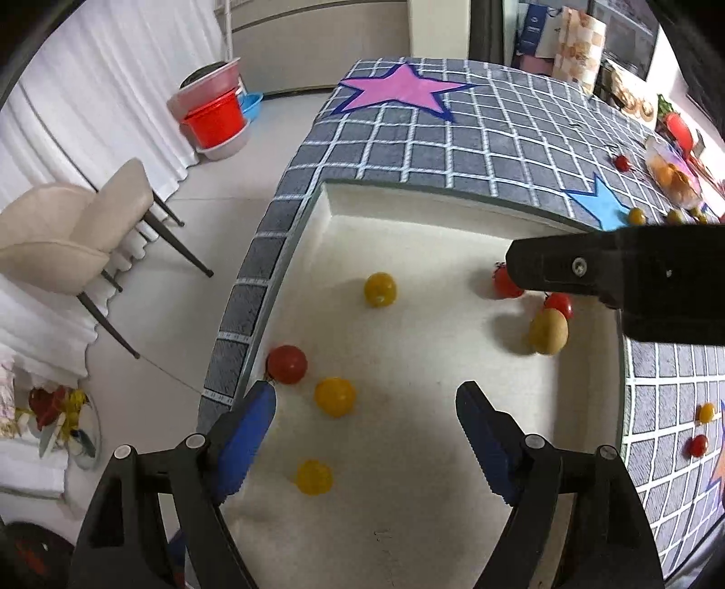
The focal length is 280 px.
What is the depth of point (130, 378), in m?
0.763
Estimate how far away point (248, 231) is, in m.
0.944
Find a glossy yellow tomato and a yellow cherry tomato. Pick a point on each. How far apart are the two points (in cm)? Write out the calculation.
Glossy yellow tomato: at (335, 395), depth ≈ 13.5 cm
Yellow cherry tomato: at (381, 291), depth ≈ 15.8 cm
Gap in the image plane ≈ 5.8 cm
Depth gap = 15.8 - 13.5 = 2.3 cm
Straight-line distance = √(gap in the image plane² + depth gap²) = √(5.8² + 2.3²) = 6.2 cm
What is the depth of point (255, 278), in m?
0.191
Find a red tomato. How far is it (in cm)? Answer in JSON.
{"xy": [285, 363], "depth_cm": 14.3}
